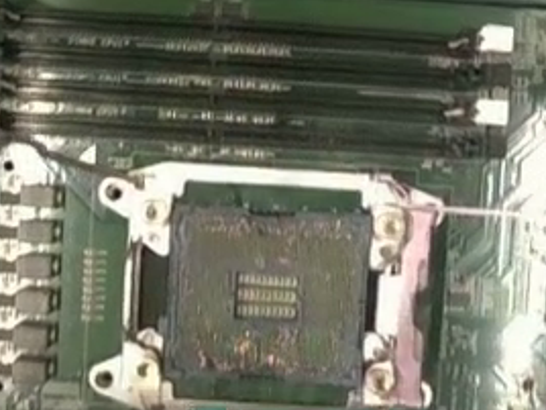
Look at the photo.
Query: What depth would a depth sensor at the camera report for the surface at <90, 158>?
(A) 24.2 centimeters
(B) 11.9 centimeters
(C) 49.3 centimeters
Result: (A)
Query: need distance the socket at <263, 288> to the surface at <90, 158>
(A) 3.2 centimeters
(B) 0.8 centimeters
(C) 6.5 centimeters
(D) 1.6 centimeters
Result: (C)
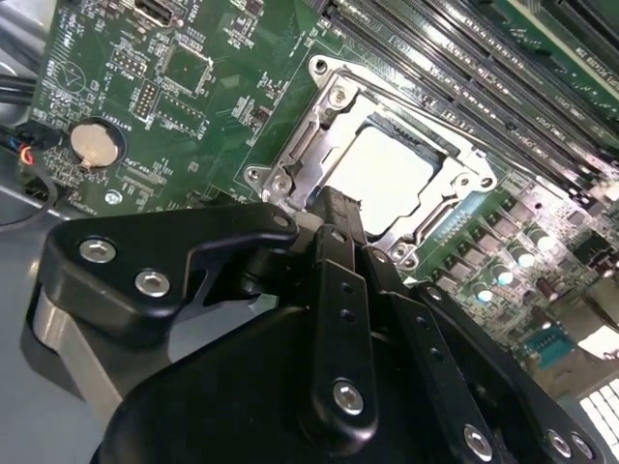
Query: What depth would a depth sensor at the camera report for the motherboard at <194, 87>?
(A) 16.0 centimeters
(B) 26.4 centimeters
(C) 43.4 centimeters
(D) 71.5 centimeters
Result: (A)
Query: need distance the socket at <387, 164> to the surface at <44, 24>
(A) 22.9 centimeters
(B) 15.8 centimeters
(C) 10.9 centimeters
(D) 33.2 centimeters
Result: (B)
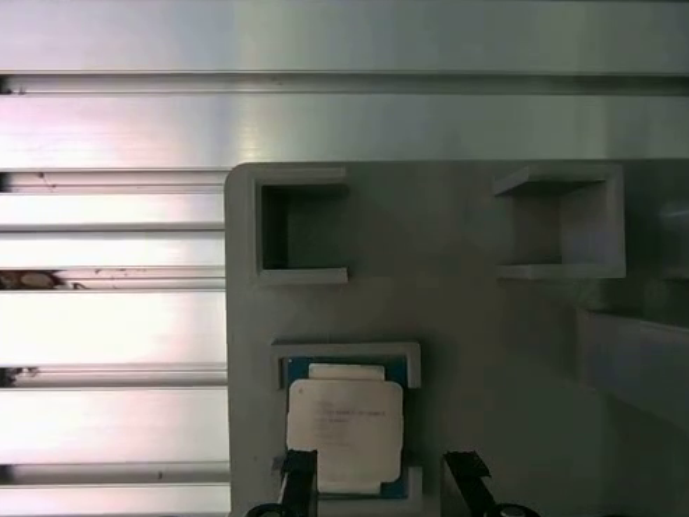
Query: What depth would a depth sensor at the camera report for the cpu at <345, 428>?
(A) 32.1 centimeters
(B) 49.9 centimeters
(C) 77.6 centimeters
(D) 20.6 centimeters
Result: (D)
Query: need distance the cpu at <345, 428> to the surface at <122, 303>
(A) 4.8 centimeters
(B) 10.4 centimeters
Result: (B)
